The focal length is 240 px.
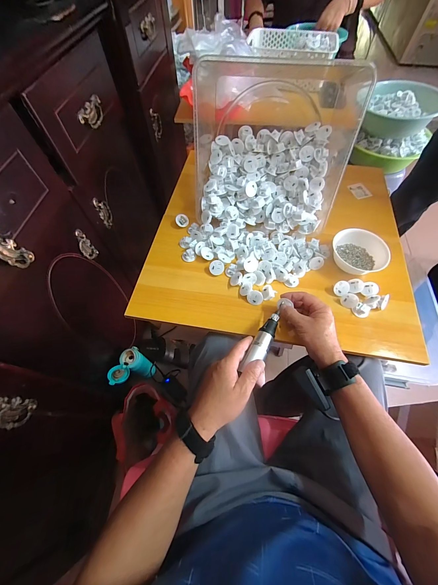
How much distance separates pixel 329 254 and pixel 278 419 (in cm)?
40.8

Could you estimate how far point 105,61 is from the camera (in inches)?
20.24

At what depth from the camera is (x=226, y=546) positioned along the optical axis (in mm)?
317

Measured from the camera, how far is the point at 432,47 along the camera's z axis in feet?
5.61

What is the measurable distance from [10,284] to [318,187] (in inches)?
24.58

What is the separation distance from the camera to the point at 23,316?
422mm

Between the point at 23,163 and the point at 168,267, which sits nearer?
the point at 23,163

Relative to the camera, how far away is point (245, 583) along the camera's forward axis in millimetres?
255

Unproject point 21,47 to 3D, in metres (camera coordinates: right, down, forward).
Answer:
(-0.275, -0.339, 0.335)

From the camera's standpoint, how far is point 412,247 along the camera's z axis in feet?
3.72

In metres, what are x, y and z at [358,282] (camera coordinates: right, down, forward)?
(0.297, -0.022, 0.512)

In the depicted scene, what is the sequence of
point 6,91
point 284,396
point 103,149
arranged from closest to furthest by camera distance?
point 6,91
point 103,149
point 284,396

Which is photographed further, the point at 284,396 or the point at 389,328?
the point at 284,396

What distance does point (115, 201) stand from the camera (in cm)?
65.1

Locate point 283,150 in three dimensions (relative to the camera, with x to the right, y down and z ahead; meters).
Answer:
(0.148, -0.327, 0.555)

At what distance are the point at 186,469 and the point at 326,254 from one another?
1.636 ft

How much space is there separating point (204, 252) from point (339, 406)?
393 mm

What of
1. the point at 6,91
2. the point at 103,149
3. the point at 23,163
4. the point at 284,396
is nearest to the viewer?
the point at 6,91

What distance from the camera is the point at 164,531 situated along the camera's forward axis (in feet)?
1.01

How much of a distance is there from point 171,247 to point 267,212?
9.56 inches

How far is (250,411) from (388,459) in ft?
0.78

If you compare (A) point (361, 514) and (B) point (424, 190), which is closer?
(A) point (361, 514)

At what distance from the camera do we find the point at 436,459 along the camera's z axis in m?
0.52
